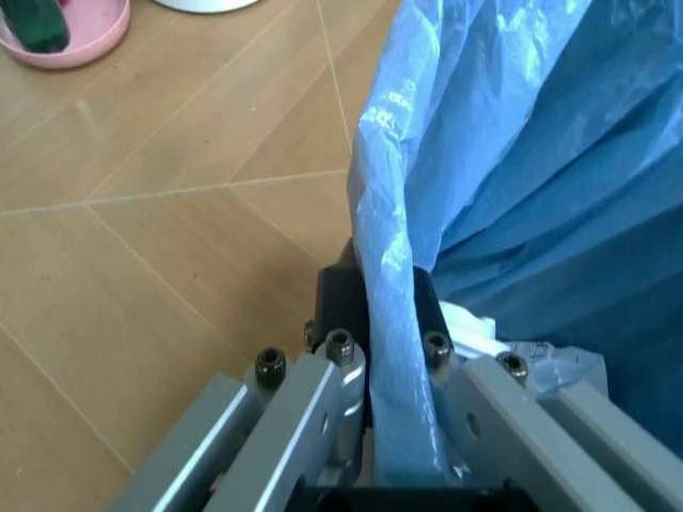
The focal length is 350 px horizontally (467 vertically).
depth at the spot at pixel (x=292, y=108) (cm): 60
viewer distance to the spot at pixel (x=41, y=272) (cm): 44
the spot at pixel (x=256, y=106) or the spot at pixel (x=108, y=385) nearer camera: spot at pixel (x=108, y=385)
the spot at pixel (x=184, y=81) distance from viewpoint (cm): 60
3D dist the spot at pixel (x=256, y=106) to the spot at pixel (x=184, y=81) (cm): 13
